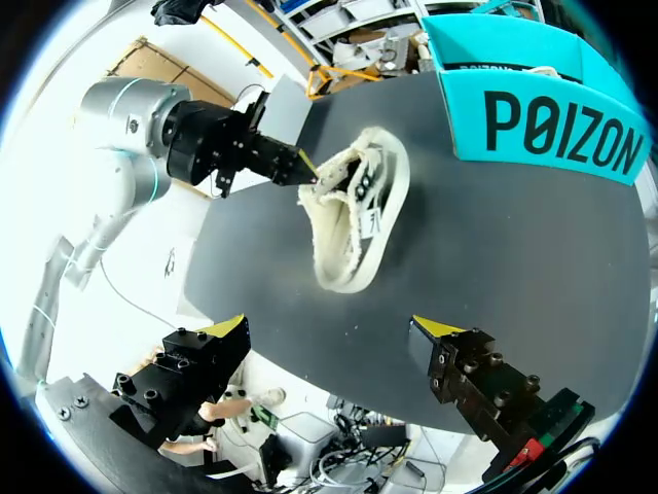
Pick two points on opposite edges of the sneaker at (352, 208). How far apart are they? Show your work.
True size ≈ 13.5 cm
Endpoints: (299, 187), (393, 224)
Apparent size = √((393 - 299)² + (224 - 187)²) = 101 px
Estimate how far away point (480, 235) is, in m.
0.228
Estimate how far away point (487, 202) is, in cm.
23.2
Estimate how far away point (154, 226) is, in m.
1.101
